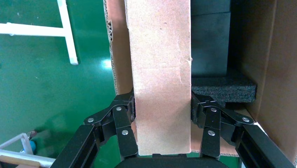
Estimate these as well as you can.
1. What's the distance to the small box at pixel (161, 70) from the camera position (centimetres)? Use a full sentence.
The z-distance from the camera to the small box at pixel (161, 70) is 14.0 cm.
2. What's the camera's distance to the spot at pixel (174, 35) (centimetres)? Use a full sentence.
The distance between the lens and the spot at pixel (174, 35) is 13.4 cm.
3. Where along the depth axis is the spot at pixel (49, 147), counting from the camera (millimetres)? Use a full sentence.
Seen from the camera, the spot at pixel (49, 147) lies at a depth of 1921 mm.
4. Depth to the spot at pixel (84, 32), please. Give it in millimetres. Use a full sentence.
The depth of the spot at pixel (84, 32) is 1221 mm.
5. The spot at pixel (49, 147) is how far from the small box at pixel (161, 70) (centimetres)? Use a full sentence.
The 3D distance between the small box at pixel (161, 70) and the spot at pixel (49, 147) comes to 233.6 cm.
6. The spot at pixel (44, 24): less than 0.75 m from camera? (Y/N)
N
